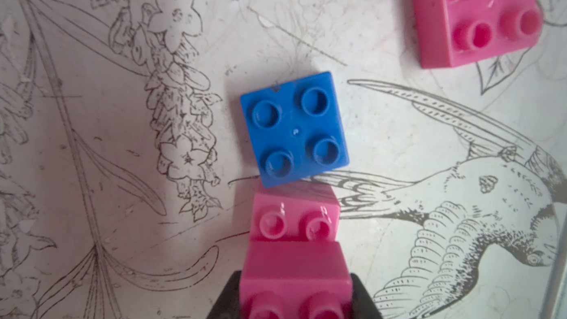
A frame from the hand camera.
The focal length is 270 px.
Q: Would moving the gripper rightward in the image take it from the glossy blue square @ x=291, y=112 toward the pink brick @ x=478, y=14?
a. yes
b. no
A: a
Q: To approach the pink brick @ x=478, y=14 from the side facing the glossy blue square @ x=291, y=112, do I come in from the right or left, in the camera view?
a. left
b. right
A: a
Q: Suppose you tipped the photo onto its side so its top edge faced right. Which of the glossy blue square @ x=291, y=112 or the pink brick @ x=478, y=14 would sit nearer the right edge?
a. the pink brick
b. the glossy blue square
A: a
